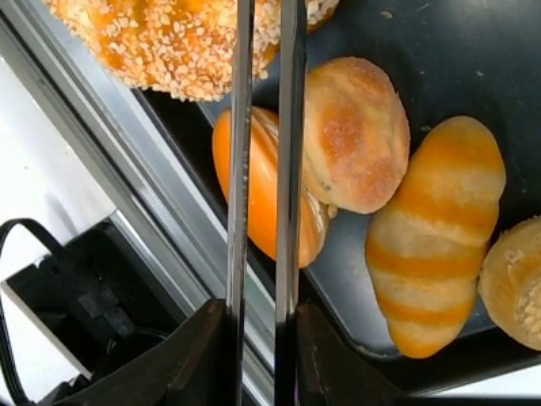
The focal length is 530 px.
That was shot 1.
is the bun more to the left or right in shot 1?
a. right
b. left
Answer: a
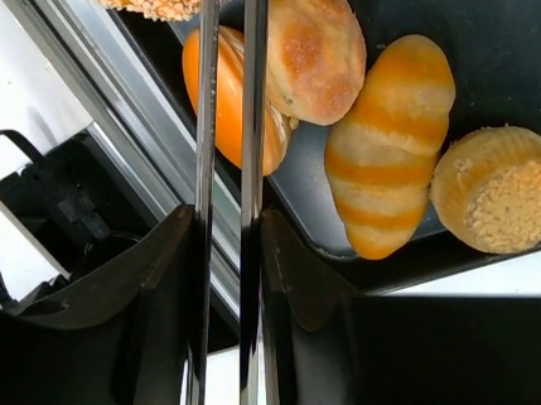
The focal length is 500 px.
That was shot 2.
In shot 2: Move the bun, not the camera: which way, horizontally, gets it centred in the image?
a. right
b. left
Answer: b
